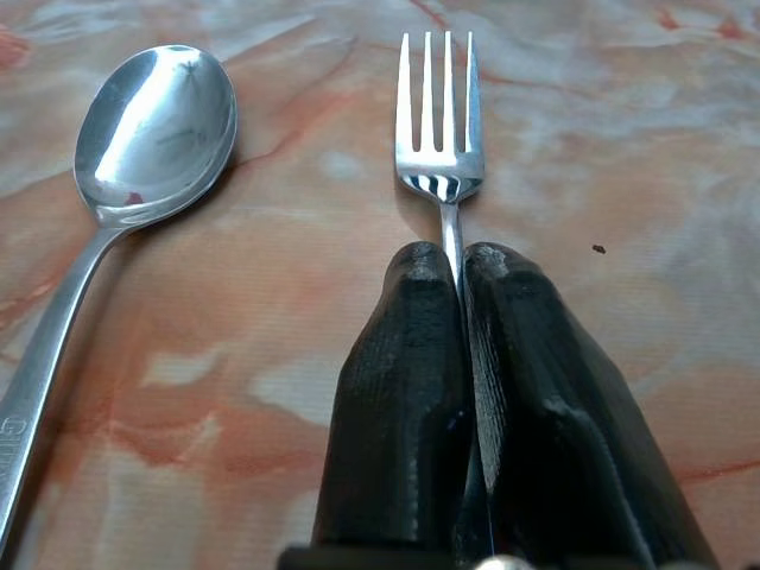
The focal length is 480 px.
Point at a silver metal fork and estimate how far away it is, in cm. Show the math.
Position in the image: (447, 175)
Edges: (397, 169), (483, 169)
Size in pixels = 483 - 397 = 86 px
Real size ≈ 2.4 cm
Distance from the camera = focal length * real size / size in pixels = 480 * 2.4 / 86 = 13.4 cm
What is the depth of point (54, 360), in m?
0.094
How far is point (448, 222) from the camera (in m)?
0.120
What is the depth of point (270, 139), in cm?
14.2
